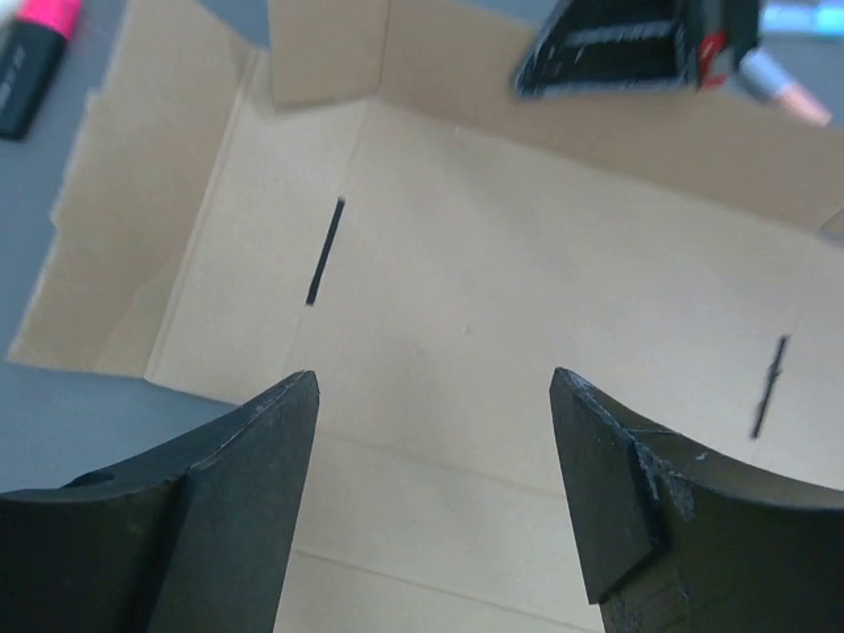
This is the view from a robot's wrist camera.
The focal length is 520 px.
vertically in the picture, does the pink-capped marker at (42, 27) go down or up to reach the slit at (340, 203)?
=> Down
Which direction, right or left, gets the pink-capped marker at (42, 27) over to the slit at (340, 203)?
=> Right
With a forward move of 3 inches, do the fingertips end up short of where they'd be level with the slit at (340, 203)?
=> Yes
